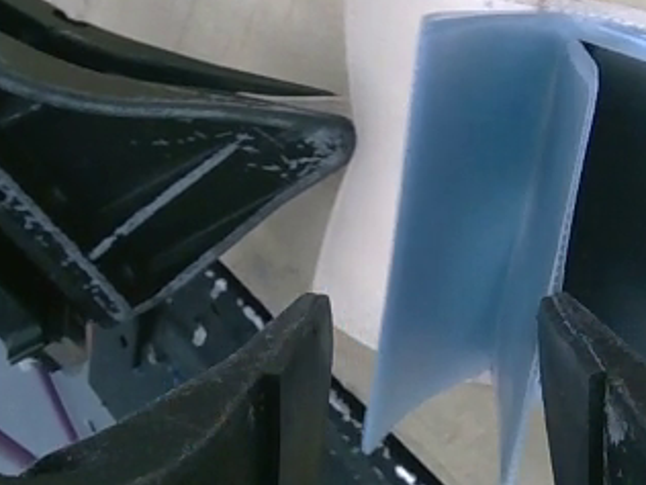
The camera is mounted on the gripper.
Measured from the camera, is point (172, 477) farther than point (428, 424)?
nope
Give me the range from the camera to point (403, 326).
Looks like 17.6 centimetres.
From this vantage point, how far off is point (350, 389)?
I'd say 27.9 centimetres.
